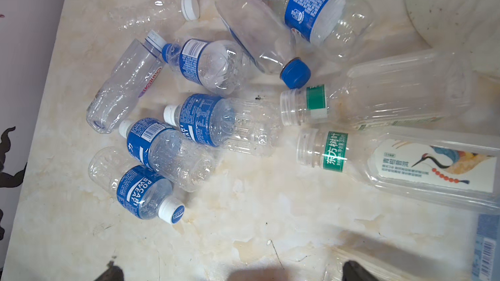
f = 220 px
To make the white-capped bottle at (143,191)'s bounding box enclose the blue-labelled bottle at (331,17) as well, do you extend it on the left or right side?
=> right
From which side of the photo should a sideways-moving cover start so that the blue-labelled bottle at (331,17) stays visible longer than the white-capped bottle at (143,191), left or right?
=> left
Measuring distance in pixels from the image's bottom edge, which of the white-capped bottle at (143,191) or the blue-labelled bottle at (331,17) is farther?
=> the blue-labelled bottle
